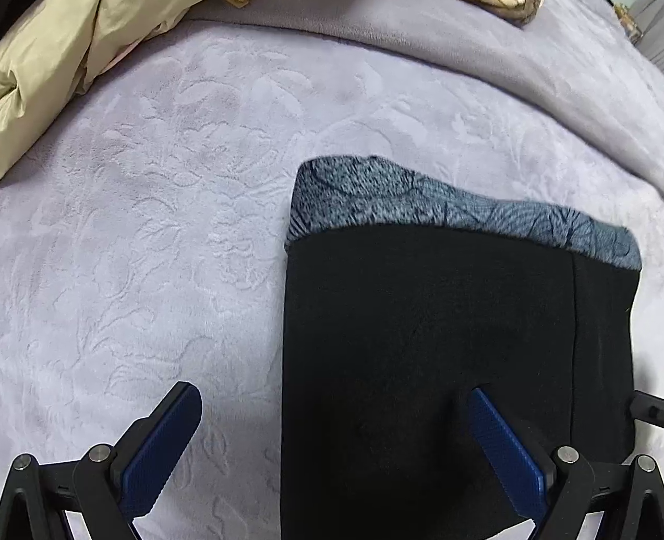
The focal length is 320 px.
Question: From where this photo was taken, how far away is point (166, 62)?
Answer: 0.21 metres.

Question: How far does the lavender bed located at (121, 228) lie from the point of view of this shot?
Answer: 0.18 metres.

